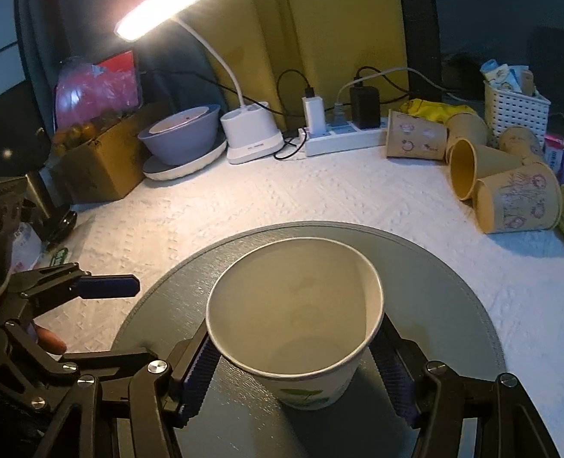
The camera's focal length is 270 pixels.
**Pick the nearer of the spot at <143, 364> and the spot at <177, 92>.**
spot at <143, 364>

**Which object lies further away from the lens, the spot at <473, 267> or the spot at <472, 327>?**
spot at <473, 267>

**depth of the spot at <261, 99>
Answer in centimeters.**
43.8

